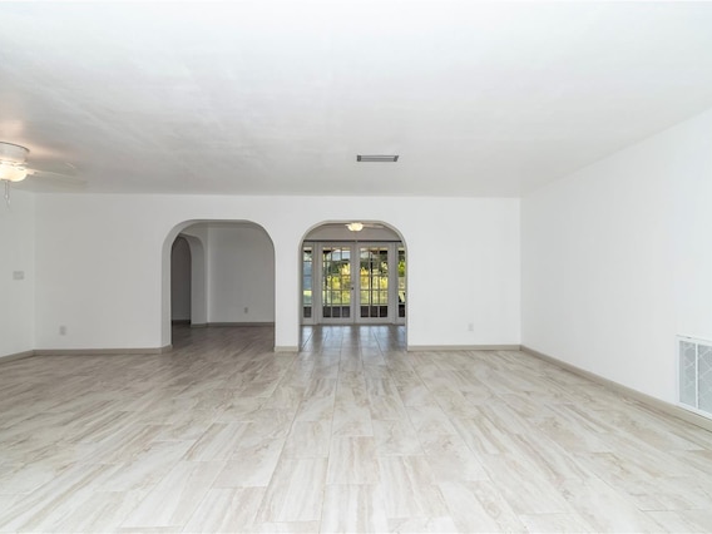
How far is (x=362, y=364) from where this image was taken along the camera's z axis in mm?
6036

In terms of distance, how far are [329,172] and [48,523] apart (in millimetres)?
4062

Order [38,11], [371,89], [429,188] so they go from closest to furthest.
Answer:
[38,11], [371,89], [429,188]

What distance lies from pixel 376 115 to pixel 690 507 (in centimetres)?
312

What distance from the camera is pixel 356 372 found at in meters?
5.48

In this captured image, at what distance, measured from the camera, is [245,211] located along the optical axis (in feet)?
22.5

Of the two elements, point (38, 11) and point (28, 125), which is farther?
point (28, 125)

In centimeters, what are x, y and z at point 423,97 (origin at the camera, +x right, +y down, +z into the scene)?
(47, -118, 300)

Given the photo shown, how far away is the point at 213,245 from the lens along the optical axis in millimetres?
10716

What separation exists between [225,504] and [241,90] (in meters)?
2.52

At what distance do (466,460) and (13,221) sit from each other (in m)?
7.06

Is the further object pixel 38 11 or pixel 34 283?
pixel 34 283

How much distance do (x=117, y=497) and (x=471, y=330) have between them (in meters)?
5.57

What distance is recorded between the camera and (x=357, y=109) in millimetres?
3237

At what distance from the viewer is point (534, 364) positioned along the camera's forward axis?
5.84m

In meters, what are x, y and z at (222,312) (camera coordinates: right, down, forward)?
(-3.26, 1.12, 10.75)

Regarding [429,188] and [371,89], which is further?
[429,188]

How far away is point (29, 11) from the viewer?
2093 mm

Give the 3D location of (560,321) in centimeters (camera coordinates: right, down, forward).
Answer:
(273, 73, 564)

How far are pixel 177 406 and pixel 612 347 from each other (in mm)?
4423

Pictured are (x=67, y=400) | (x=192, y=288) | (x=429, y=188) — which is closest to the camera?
(x=67, y=400)

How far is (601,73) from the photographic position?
8.54 feet

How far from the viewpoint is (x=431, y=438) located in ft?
10.5
